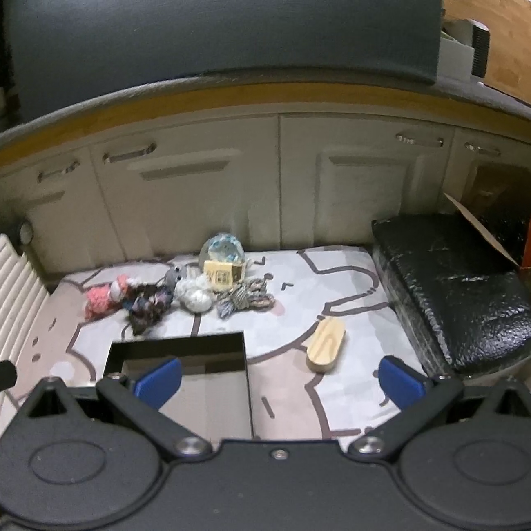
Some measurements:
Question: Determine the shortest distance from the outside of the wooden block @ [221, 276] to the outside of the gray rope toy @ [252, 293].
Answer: 1.9 cm.

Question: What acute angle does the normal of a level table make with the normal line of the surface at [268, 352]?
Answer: 0 deg.

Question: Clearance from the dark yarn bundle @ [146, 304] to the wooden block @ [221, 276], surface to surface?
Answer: 4.8 cm.

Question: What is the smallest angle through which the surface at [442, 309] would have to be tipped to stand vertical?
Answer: 82 deg.

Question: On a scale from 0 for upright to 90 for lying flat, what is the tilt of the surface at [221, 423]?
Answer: 89 deg.

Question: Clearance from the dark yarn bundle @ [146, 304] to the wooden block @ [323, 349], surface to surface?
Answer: 24.3 cm.

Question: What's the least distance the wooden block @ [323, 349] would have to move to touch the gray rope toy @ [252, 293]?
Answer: 9.6 cm.

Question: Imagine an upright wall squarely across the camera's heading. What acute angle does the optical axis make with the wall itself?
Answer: 51 deg.

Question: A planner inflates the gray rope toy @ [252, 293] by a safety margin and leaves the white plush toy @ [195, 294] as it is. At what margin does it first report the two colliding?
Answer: 1.5 cm.

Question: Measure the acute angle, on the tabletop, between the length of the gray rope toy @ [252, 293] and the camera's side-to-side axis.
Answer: 16 deg.

